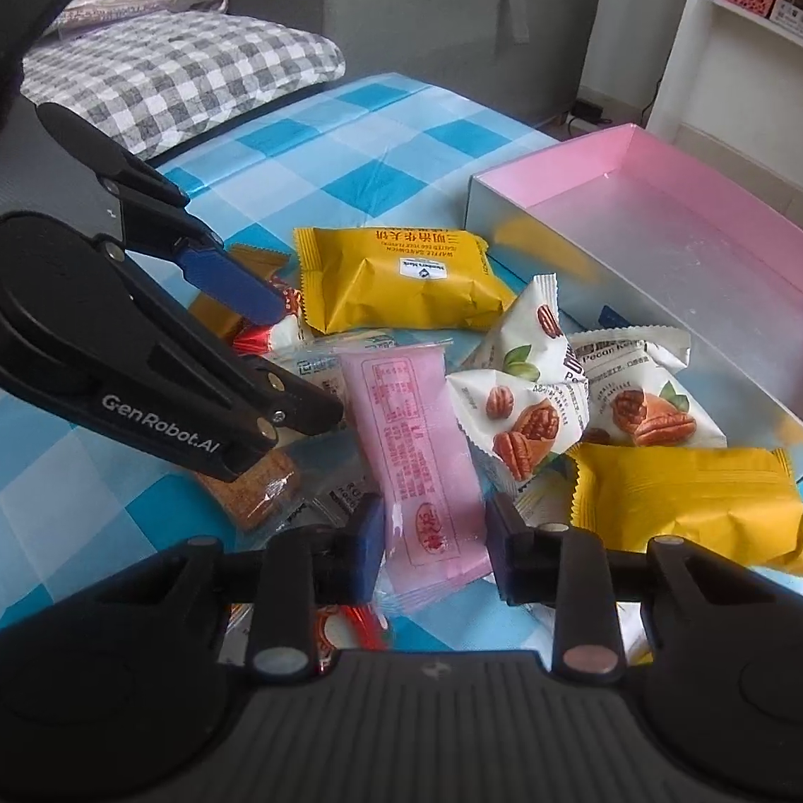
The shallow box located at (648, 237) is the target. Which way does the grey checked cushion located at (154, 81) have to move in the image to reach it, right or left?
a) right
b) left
a)
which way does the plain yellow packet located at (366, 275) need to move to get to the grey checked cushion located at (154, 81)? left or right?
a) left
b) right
a)
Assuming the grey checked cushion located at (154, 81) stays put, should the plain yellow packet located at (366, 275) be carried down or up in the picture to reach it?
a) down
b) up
b)
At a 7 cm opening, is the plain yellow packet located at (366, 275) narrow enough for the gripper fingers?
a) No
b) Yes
b)
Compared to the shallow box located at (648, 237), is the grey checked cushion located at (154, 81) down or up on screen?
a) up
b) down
a)
